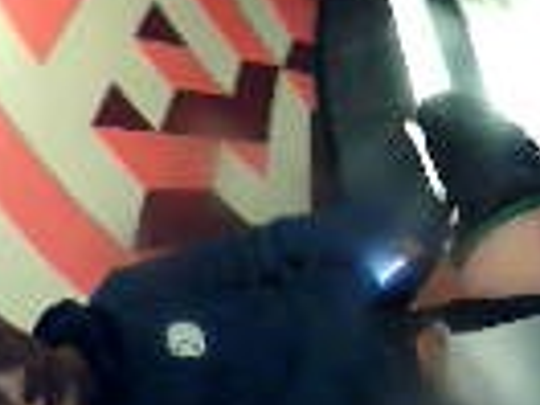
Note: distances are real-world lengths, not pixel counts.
Can you estimate how far the spot at 182,75 is from the spot at 120,177?
Around 2.0 ft.
The spot at 206,30 is how far from the camera?
Around 5.2 ft.
is the spot at 157,75 further away than 6 ft from cam
No.
Compared with the spot at 206,112, is the spot at 288,87 closer to the camera?
No.
I'm trying to tell which is farther from the camera, the spot at 182,75 or the spot at 79,71.
The spot at 182,75.
Is the camera more than 2 ft away from the spot at 120,177?
Yes.
